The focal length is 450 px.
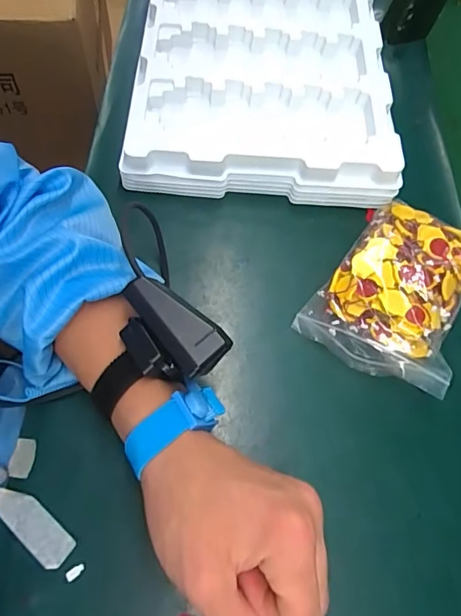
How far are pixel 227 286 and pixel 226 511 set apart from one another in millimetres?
186

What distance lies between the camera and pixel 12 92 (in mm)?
472

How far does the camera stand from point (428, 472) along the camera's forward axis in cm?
34.0

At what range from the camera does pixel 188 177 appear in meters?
0.381

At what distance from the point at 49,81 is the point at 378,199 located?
38.6cm

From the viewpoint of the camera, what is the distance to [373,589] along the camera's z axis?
0.317 m

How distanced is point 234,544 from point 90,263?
0.189m

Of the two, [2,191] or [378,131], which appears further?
[378,131]

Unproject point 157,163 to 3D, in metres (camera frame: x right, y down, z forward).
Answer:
(-0.064, -0.127, 0.370)

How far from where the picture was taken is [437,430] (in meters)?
0.350

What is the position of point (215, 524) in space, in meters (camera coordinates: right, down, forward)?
(-0.007, 0.100, 0.233)

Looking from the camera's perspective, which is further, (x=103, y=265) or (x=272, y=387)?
(x=272, y=387)

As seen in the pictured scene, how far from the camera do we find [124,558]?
0.310 metres

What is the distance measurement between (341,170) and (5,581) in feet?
1.227

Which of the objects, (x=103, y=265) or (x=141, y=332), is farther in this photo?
(x=103, y=265)

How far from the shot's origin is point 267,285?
38.2 cm

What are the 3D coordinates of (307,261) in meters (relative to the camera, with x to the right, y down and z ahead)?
(0.067, -0.045, 0.393)

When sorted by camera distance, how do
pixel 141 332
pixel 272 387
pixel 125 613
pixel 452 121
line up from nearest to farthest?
1. pixel 141 332
2. pixel 125 613
3. pixel 272 387
4. pixel 452 121

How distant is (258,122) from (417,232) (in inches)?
7.26

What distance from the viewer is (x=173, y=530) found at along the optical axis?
0.240 m

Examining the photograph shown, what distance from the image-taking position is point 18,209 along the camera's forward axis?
0.302m

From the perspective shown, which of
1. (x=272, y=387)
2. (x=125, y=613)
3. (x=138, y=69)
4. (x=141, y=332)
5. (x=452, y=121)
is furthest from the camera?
(x=452, y=121)

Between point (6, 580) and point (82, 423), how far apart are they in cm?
9.4
